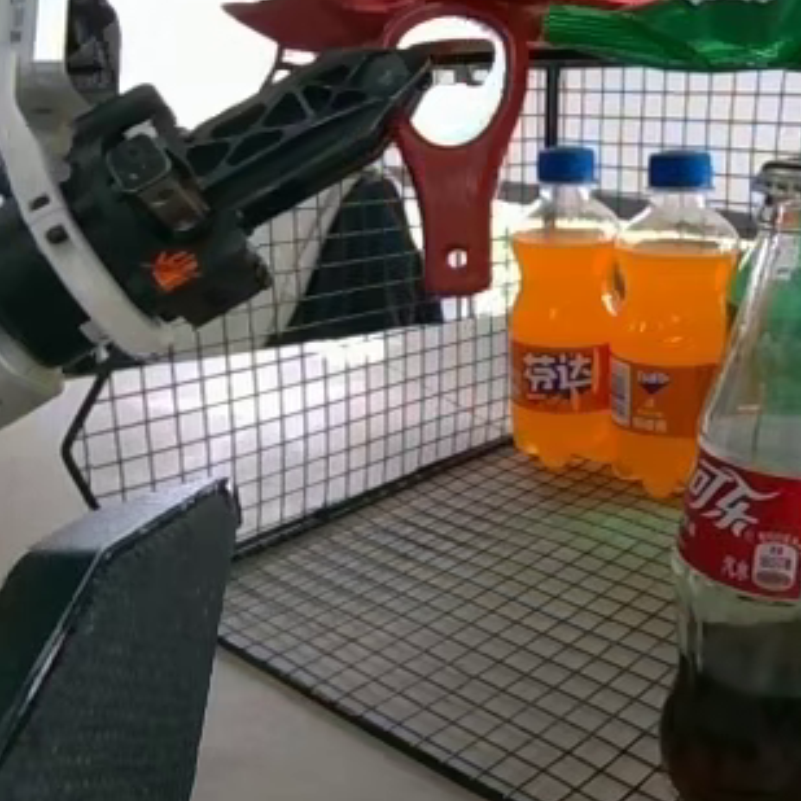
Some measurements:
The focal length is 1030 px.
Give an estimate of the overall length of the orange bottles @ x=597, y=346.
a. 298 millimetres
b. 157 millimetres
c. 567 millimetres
b.
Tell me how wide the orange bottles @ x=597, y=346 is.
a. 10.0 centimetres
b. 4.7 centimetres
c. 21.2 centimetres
b.
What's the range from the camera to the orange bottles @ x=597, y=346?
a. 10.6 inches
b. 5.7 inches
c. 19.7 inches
c.
